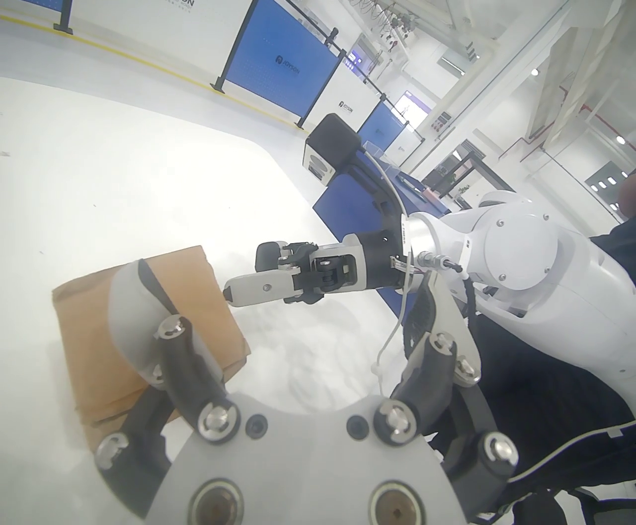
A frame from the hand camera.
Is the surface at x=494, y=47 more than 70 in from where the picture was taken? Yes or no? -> yes
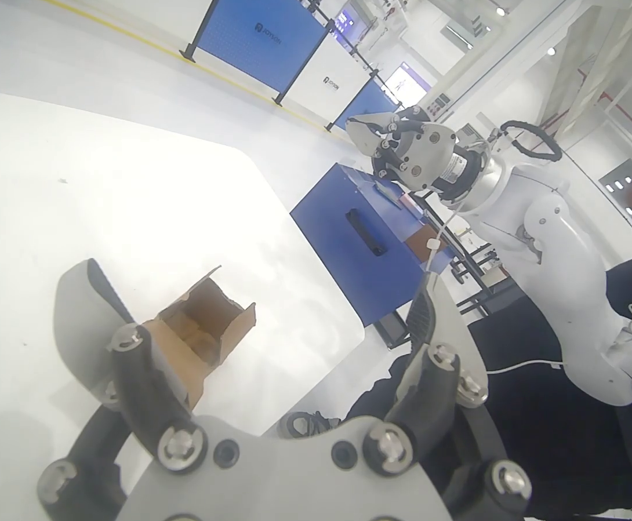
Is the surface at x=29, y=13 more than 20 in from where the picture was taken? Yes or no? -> yes
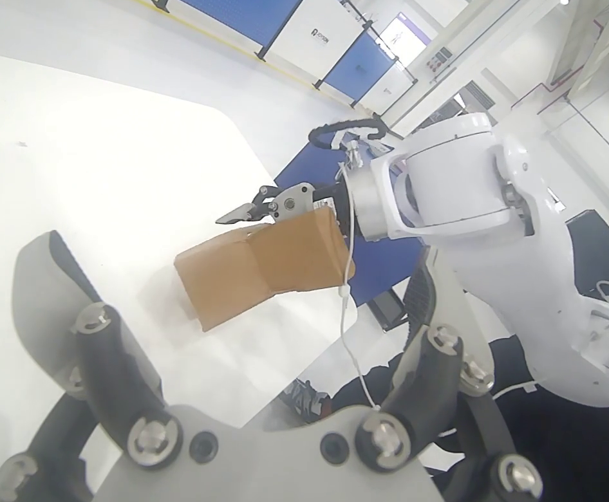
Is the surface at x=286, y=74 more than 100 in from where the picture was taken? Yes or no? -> yes
